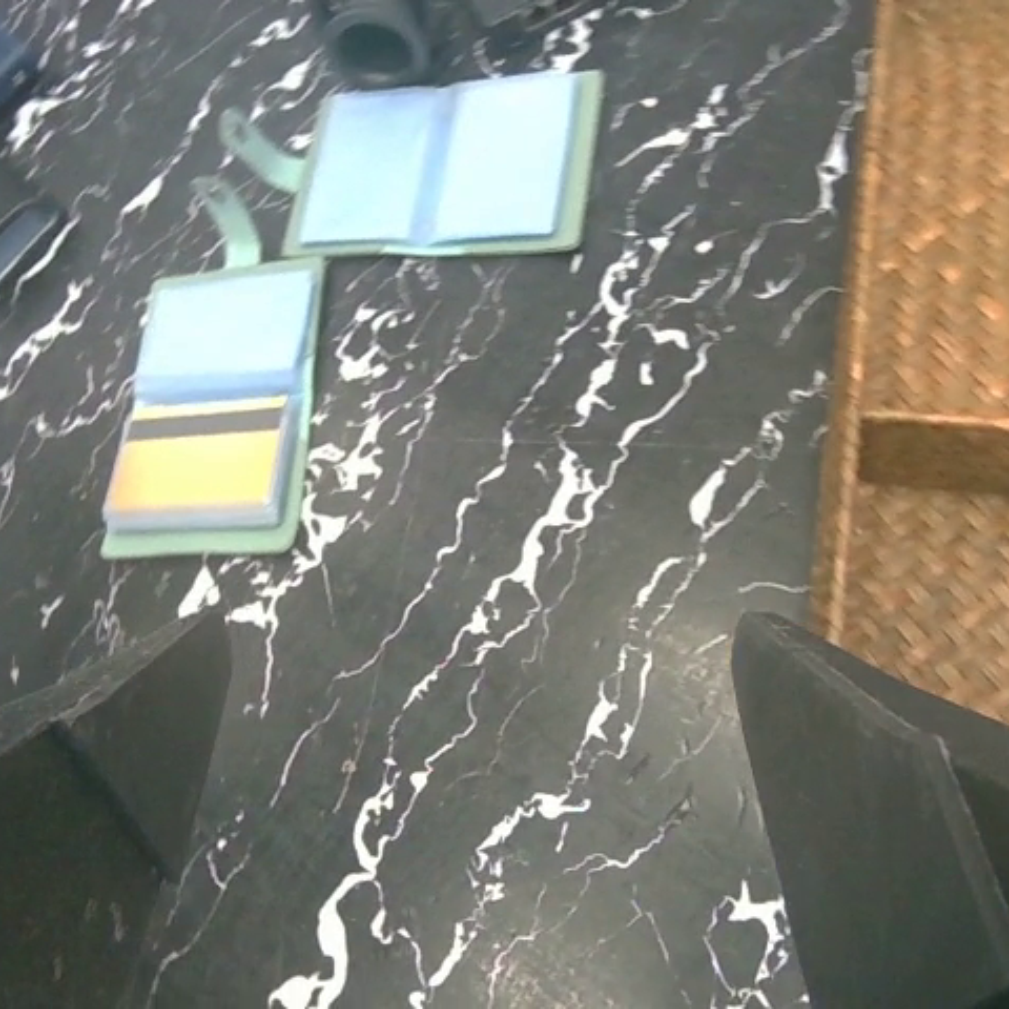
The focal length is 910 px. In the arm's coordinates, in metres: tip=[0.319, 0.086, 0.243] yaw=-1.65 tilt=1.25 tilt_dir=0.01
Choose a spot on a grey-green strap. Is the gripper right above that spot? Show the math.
Grey-green strap: at (257, 152)
Going straight down, the gripper lands at: (634, 765)
Gap right in the image: about -0.175 m
Gap up in the image: about 0.319 m
Image right, in the arm's axes = (cos(yaw), sin(yaw)) = (cos(-1.65), sin(-1.65)) = (-0.079, -0.997)
Image up, in the arm's axes = (-sin(yaw), cos(yaw)) = (0.997, -0.079)
Move = gap right * image right + gap up * image up = -0.175 * (-0.079, -0.997) + 0.319 * (0.997, -0.079) = (0.332, 0.149) m
New position = tip + move = (0.319, 0.086) + (0.332, 0.149) = (0.651, 0.235) m
Length of the move = sqrt(0.332^2 + 0.149^2) = 0.364 m
Lined up (within 0.02 m)? 0.364 >= 0.02, so no
